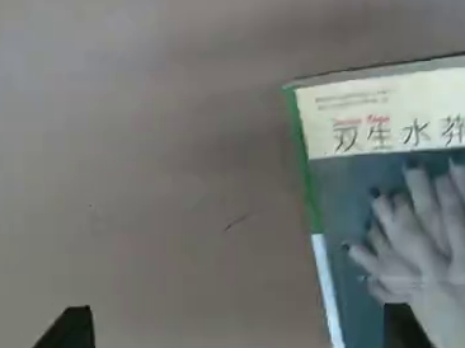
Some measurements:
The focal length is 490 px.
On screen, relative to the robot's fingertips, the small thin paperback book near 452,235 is higher.
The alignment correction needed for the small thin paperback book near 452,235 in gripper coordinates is 13.0 centimeters right and 3.3 centimeters down.
